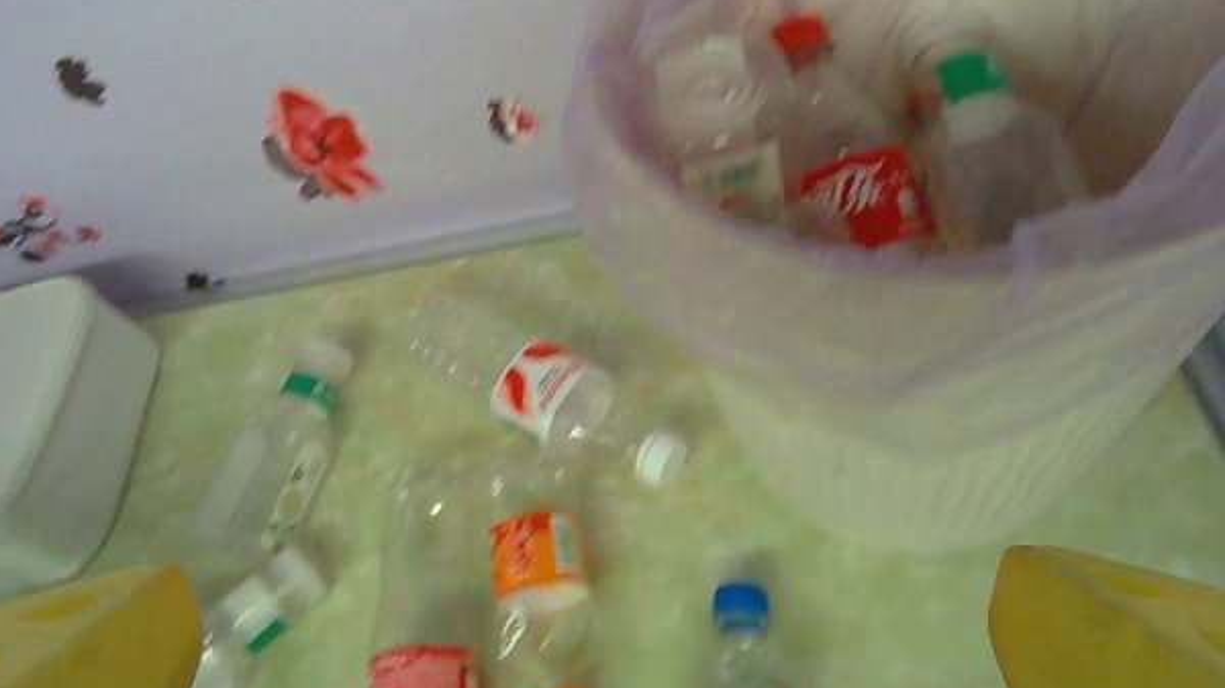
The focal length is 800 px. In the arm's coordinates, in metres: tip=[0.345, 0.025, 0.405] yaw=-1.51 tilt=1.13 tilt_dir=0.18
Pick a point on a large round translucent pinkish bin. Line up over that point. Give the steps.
Large round translucent pinkish bin: pixel (899, 386)
Spot straight below the gripper: below the picture
Gap right in the picture: about 0.058 m
Gap up in the picture: about 0.083 m
Picture right, in the arm's axes = (cos(yaw), sin(yaw)) = (cos(-1.51), sin(-1.51)) = (0.061, -0.998)
Picture up, in the arm's axes = (-sin(yaw), cos(yaw)) = (0.998, 0.061)
Move = gap right * picture right + gap up * picture up = 0.058 * (0.061, -0.998) + 0.083 * (0.998, 0.061) = (0.086, -0.053) m
Goal = tip + move = (0.345, 0.025) + (0.086, -0.053) = (0.431, -0.028) m
Length of the move = sqrt(0.086^2 + (-0.053)^2) = 0.101 m
Lined up to begin with (within 0.02 m)? 0.101 >= 0.02, so no
